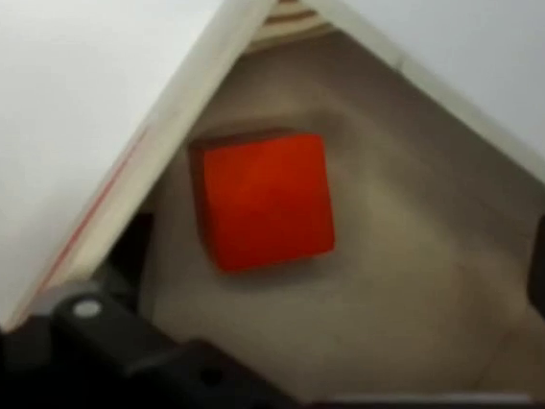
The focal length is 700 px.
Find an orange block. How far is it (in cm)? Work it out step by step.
Pixel: (262, 175)
Opposite edges: (255, 137), (270, 264)
Size in the image = sqrt((270 - 255)^2 + (264 - 137)^2) = 128 px
Actual size ≈ 3.3 cm
Depth = focal length * actual size / size in the image = 700 * 3.3 / 128 = 18.0 cm
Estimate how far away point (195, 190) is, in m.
0.189
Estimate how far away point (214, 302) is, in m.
0.198
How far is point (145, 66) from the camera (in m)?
0.192
